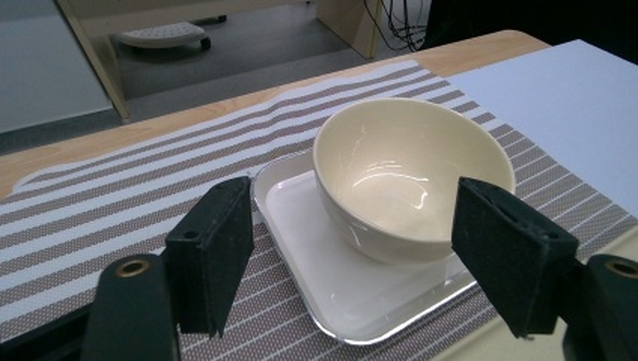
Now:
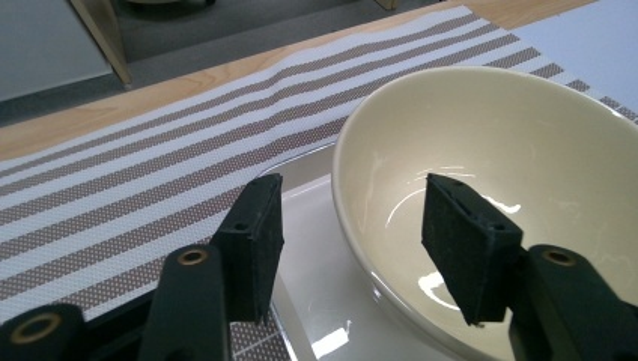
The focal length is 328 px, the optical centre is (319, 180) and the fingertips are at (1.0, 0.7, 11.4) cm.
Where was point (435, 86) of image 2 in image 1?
[376, 109]
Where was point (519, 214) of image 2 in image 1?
[435, 199]
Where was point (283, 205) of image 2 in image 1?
[274, 195]
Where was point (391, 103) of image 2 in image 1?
[349, 118]
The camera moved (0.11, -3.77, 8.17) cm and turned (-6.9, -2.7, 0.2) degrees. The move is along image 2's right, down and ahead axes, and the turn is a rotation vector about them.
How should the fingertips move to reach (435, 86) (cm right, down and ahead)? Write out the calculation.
In image 1: (376, 109)
Lens distortion: small
With the camera's turn undone = (376, 109) rotated by (6.9, 2.7, -0.2) degrees = (394, 65)
Shift in x = 394 - 435 = -41 px
Pixels from centre = 394 - 319 = 75 px
Depth = (focal length * move right - pixels from centre * move ahead) / shift = (328 * 0.11 - 75 * 8.17) / (-41) = (36.08 - 612.75) / (-41) = -576.67 / (-41) = 14.1 cm
Right of the camera = (x - centre x) * depth / focal length = (435 - 319) * 14.1 / 328 = 5.0 cm
Down from the camera = (y - centre y) * depth / focal length = (86 - 180) * 14.1 / 328 = -4.0 cm
Offset = (right, down, depth) - fingertips = (5.0, -4.0, 14.1) - (1.0, 0.7, 11.4) = (4.0, -4.7, 2.7) cm
If I closed now, would that point be between the fingertips? no
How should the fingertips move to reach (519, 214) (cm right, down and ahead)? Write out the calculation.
In image 1: (435, 199)
Lens distortion: small
With the camera's turn undone = (435, 199) rotated by (6.9, 2.7, -0.2) degrees = (453, 159)
Shift in x = 453 - 519 = -66 px
Pixels from centre = 453 - 319 = 134 px
Depth = (focal length * move right - pixels from centre * move ahead) / shift = (328 * 0.11 - 134 * 8.17) / (-66) = (36.08 - 1094.78) / (-66) = -1058.7 / (-66) = 16.0 cm
Right of the camera = (x - centre x) * depth / focal length = (519 - 319) * 16.0 / 328 = 9.8 cm
Down from the camera = (y - centre y) * depth / focal length = (214 - 180) * 16.0 / 328 = 1.7 cm
Offset = (right, down, depth) - fingertips = (9.8, 1.7, 16.0) - (1.0, 0.7, 11.4) = (8.8, 1.0, 4.6) cm
If I closed now, would that point be between the fingertips? no
